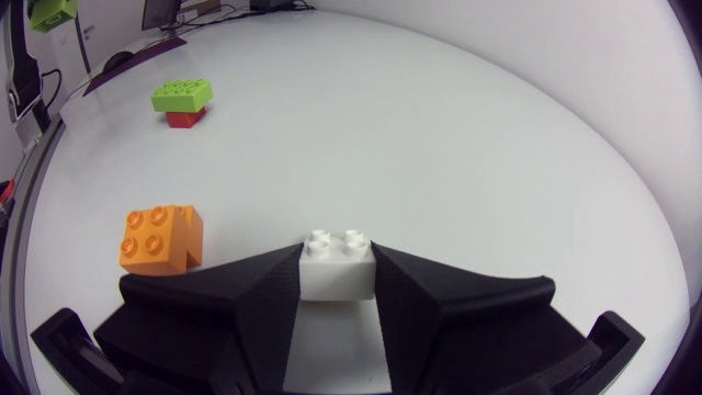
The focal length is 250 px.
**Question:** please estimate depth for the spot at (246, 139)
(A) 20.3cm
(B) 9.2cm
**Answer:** (A) 20.3cm

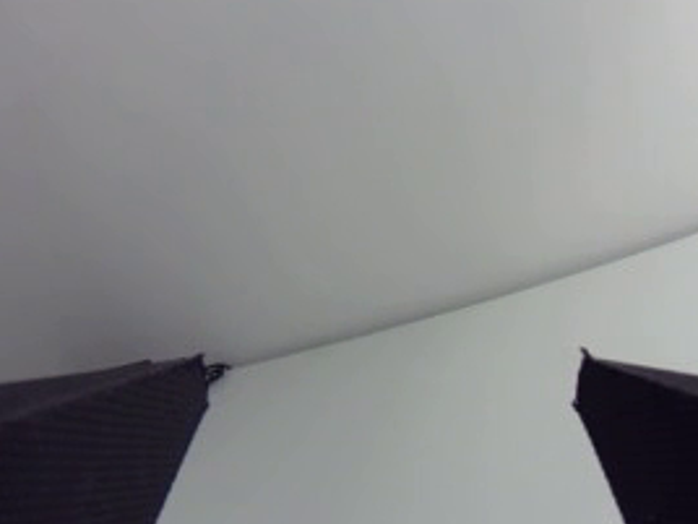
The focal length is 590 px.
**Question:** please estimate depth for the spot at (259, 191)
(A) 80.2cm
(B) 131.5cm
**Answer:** (A) 80.2cm

